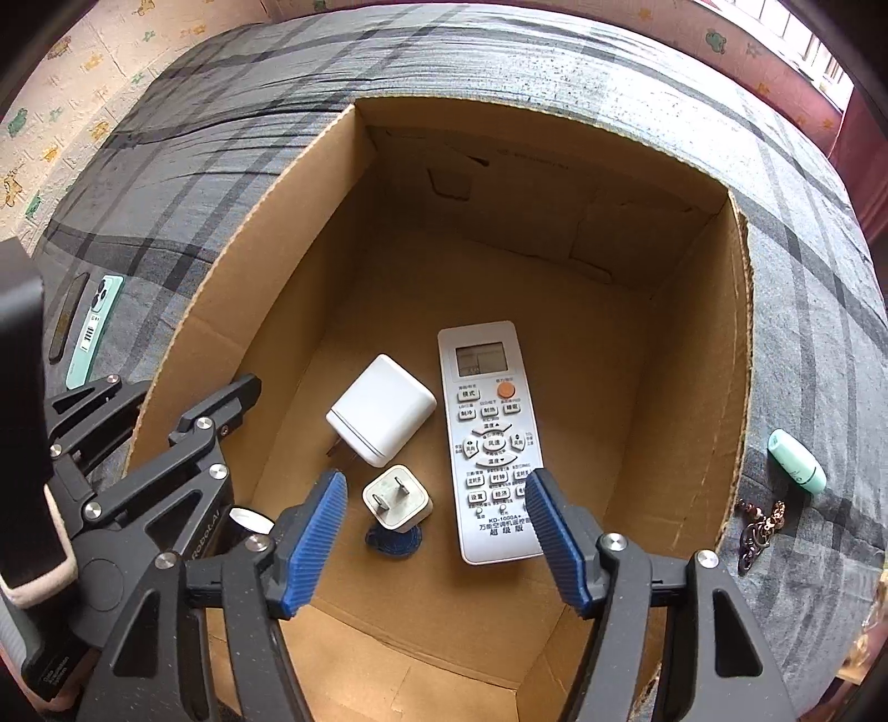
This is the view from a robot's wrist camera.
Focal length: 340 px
Q: Give me the range from the camera to the remote at [492, 425]. Give it in centimeters. Digits only.
A: 17.5
Q: Width across the remote at [492, 425], please. Give it in centimeters. Digits only.
A: 4.6
